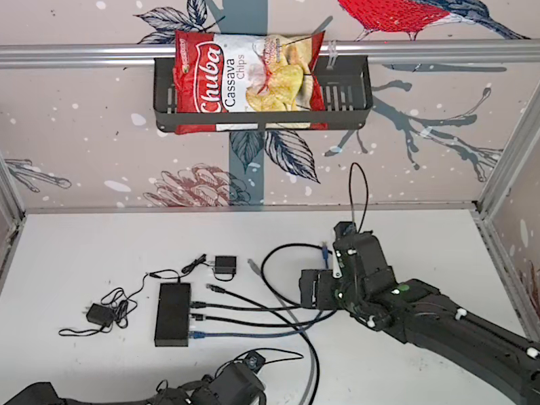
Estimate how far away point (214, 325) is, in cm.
103.2
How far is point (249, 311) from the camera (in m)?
1.059
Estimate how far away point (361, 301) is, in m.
0.697
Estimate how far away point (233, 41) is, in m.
0.883
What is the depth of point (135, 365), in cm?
100.3
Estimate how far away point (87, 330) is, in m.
1.012
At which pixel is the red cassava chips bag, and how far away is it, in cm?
(211, 72), 90.7 cm
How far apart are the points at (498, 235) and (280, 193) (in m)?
0.561
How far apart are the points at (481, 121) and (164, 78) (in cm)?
71.2
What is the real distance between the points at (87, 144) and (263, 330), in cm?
59.1
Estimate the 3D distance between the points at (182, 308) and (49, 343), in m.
0.280
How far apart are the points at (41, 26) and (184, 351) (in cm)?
68.6
